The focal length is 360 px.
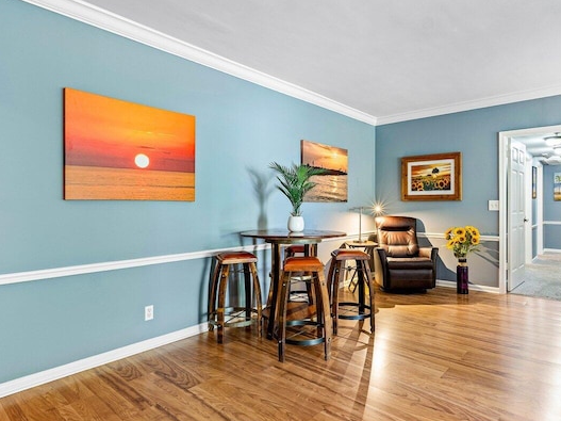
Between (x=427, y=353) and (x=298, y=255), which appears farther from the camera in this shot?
(x=298, y=255)

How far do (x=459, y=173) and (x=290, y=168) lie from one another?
248 cm

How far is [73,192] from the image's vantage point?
2533 mm

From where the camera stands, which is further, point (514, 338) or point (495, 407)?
point (514, 338)

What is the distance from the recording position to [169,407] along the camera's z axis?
6.80 ft

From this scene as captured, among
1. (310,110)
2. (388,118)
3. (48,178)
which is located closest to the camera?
(48,178)

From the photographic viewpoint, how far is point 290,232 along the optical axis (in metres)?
3.15

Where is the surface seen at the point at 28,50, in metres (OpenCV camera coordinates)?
(-1.59, -1.01, 2.38)

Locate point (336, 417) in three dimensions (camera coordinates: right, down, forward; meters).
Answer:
(0.31, 1.12, 1.91)

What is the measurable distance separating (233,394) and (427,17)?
9.56 ft

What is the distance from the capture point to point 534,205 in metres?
7.93

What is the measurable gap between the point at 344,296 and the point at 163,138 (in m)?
2.86

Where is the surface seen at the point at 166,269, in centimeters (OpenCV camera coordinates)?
(-94, 49, 303)

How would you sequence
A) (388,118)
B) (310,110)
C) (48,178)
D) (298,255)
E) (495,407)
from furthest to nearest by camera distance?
(388,118) → (310,110) → (298,255) → (48,178) → (495,407)

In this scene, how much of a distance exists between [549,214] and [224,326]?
928 cm

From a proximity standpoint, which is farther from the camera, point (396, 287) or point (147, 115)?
point (396, 287)

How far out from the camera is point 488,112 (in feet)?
15.1

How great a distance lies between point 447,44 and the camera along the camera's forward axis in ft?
9.83

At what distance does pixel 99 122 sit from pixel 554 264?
26.5 ft

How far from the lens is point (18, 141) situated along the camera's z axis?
7.67 feet

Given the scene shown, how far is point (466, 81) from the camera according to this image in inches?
154

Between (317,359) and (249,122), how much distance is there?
7.74 ft

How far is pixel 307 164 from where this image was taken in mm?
4358
